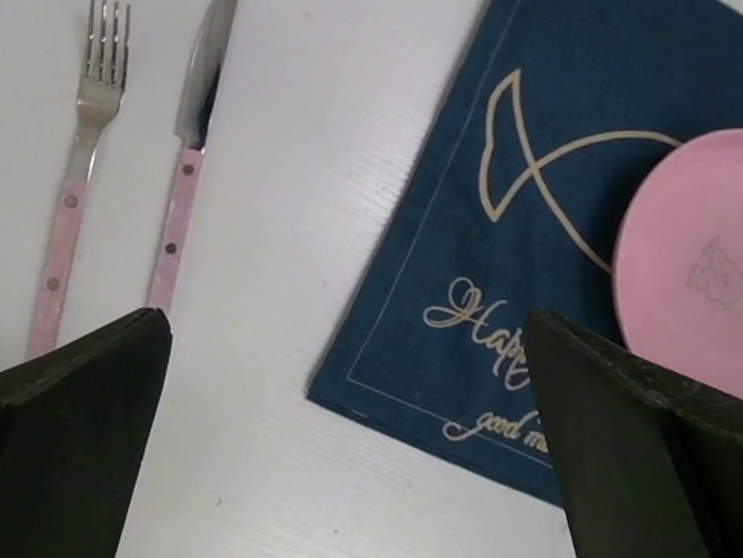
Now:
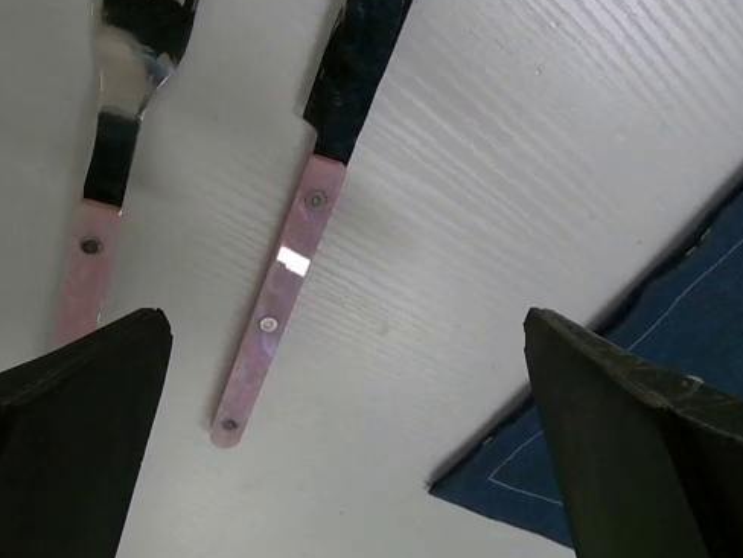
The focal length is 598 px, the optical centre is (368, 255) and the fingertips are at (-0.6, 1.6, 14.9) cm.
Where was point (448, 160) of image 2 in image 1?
[260, 151]
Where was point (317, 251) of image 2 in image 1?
[193, 200]
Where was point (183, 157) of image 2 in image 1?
[119, 157]
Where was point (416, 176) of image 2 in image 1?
[243, 159]
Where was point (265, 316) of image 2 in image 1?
[169, 243]
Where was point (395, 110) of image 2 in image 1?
[226, 128]
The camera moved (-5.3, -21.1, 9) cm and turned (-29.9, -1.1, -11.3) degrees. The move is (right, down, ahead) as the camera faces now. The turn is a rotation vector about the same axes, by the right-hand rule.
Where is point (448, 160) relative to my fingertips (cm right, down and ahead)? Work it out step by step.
Match in image 1: (260, 151)
Lens distortion: small
With the camera's turn undone = (260, 151) rotated by (29.9, 1.1, 11.3) degrees = (309, -266)
Shift in y = -266 - 160 = -426 px
Pixels from centre = -266 - 255 = -521 px
Depth = (focal length * move down - pixels from centre * move ahead) / shift = (598 * (-21.1) - (-521) * 9) / (-426) = (-12617.8 - (-4689)) / (-426) = -7928.8 / (-426) = 18.6 cm
Right of the camera = (x - centre x) * depth / focal length = (448 - 368) * 18.6 / 598 = 2.5 cm
Down from the camera = (y - centre y) * depth / focal length = (160 - 255) * 18.6 / 598 = -3.0 cm
From the fingertips = (right, down, depth) - fingertips = (2.5, -3.0, 18.6) - (-0.6, 1.6, 14.9) = (3.1, -4.6, 3.7) cm
Between the fingers? no
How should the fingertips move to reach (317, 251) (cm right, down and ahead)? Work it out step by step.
Match in image 1: (193, 200)
Lens distortion: small
With the camera's turn undone = (193, 200) rotated by (29.9, 1.1, 11.3) degrees = (219, -207)
Shift in y = -207 - 251 = -458 px
Pixels from centre = -207 - 255 = -462 px
Depth = (focal length * move down - pixels from centre * move ahead) / shift = (598 * (-21.1) - (-462) * 9) / (-458) = (-12617.8 - (-4158)) / (-458) = -8459.8 / (-458) = 18.5 cm
Right of the camera = (x - centre x) * depth / focal length = (317 - 368) * 18.5 / 598 = -1.6 cm
Down from the camera = (y - centre y) * depth / focal length = (251 - 255) * 18.5 / 598 = -0.1 cm
From the fingertips = (right, down, depth) - fingertips = (-1.6, -0.1, 18.5) - (-0.6, 1.6, 14.9) = (-1.0, -1.7, 3.6) cm
Between the fingers? no
